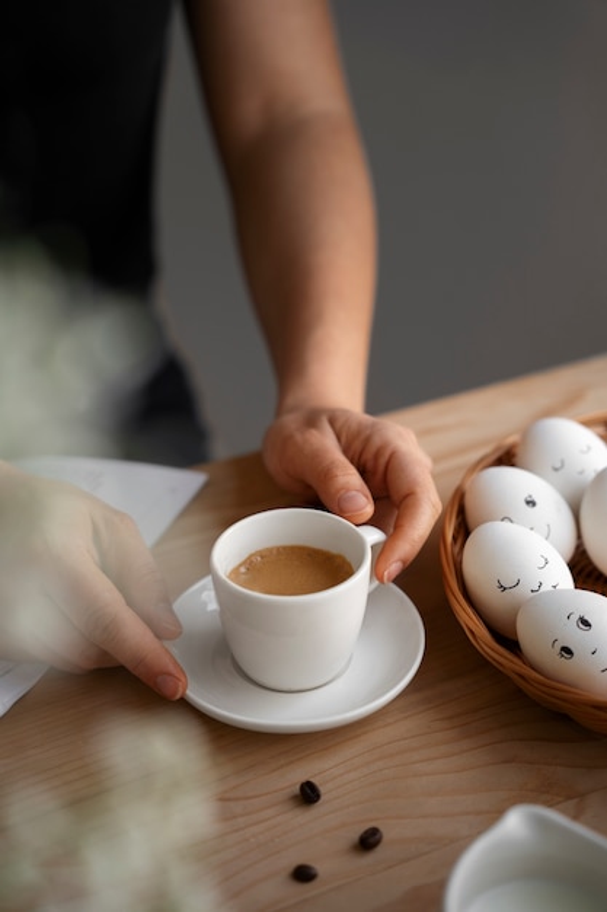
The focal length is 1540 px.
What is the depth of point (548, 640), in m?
0.703
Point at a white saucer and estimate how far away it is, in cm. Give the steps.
Position in the image: (303, 708)
Edge pixels: (187, 673), (419, 662)
Size in the image = √((419 - 187)² + (673 - 662)²) = 232 px
Physical size ≈ 11.2 cm
Depth = focal length · physical size / size in the image = 1540 · 11.2 / 232 = 74.3 cm
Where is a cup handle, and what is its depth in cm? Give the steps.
Position in the image: (376, 549)
Edge pixels: (373, 526), (373, 589)
Size in the image = 589 - 526 = 63 px
Physical size ≈ 3.1 cm
Depth = focal length · physical size / size in the image = 1540 · 3.1 / 63 = 75.8 cm
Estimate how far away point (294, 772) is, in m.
0.703
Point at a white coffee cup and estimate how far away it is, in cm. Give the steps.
Position in the image: (294, 618)
Edge pixels: (278, 689), (309, 509)
Size in the image = √((309 - 278)² + (689 - 509)²) = 183 px
Physical size ≈ 8.6 cm
Depth = focal length · physical size / size in the image = 1540 · 8.6 / 183 = 72.4 cm
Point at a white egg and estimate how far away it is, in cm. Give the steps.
Position in the image: (510, 571)
Edge pixels: (473, 605), (545, 539)
Size in the image = √((545 - 473)² + (605 - 539)²) = 98 px
Physical size ≈ 4.7 cm
Depth = focal length · physical size / size in the image = 1540 · 4.7 / 98 = 73.9 cm
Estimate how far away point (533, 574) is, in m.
0.741
